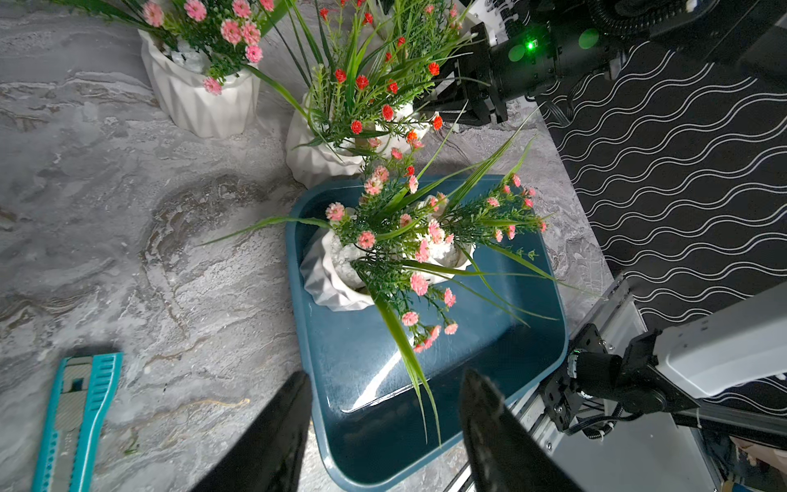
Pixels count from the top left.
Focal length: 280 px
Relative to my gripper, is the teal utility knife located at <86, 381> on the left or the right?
left
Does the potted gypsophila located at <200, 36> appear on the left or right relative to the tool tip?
left
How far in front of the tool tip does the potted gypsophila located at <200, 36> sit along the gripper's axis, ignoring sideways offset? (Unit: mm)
roughly 165 millimetres
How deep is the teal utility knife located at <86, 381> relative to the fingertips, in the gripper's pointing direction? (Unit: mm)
roughly 68 millimetres
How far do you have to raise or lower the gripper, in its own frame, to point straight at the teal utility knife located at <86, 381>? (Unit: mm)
88 millimetres down
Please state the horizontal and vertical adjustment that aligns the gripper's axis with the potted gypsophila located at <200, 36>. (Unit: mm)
130 millimetres left, then 117 millimetres up
